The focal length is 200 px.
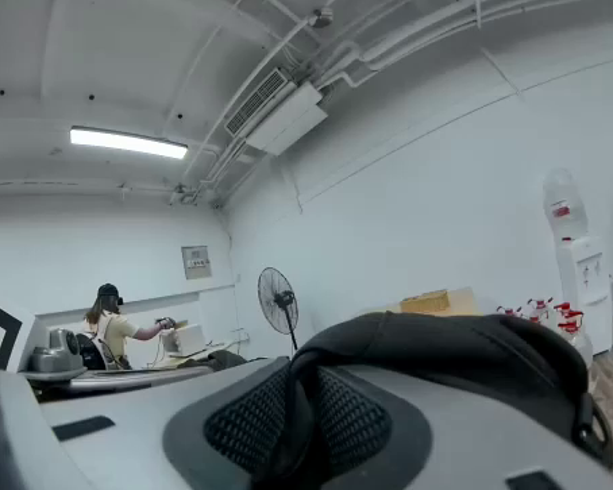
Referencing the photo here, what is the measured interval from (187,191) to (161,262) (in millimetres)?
1230

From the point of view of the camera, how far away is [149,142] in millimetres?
1711

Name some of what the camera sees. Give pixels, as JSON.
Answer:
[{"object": "bag", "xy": [462, 344]}]

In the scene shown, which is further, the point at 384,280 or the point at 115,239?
the point at 115,239

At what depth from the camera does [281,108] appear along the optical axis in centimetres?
193.7

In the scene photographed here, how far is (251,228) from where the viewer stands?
11.053 ft

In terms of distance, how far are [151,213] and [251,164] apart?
6.169ft

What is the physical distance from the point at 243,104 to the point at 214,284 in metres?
2.785

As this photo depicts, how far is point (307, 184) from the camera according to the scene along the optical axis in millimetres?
2622

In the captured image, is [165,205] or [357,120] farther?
[165,205]

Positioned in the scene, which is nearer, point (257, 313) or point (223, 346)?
point (223, 346)

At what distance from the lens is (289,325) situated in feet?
7.457

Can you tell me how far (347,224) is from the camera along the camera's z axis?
7.362 feet

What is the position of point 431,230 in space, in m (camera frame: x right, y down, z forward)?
(1.125, -0.147, 1.690)

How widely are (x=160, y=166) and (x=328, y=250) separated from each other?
2.776 meters

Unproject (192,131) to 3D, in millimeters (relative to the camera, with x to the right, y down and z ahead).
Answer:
(-1548, -1583, 2427)

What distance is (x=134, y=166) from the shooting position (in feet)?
7.781

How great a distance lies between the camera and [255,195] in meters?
3.291
